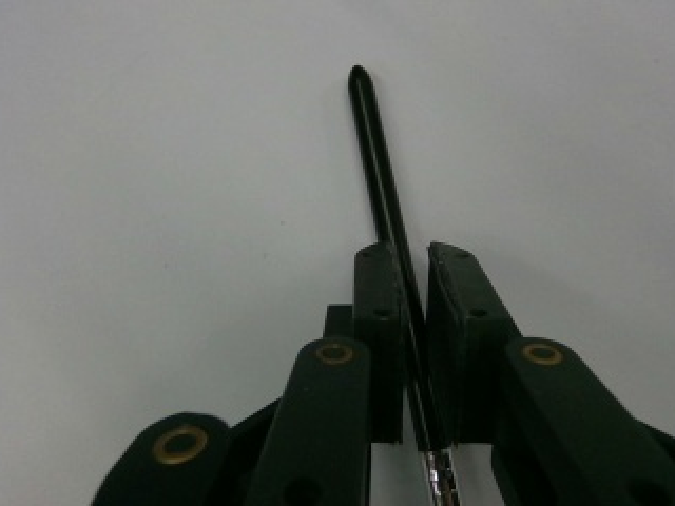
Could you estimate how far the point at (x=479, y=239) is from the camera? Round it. 12 cm.
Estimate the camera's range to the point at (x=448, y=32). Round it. 13 cm.
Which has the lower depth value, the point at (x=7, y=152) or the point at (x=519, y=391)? The point at (x=519, y=391).
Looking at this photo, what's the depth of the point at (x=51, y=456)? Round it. 11 cm.
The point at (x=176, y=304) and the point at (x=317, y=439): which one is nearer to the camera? The point at (x=317, y=439).
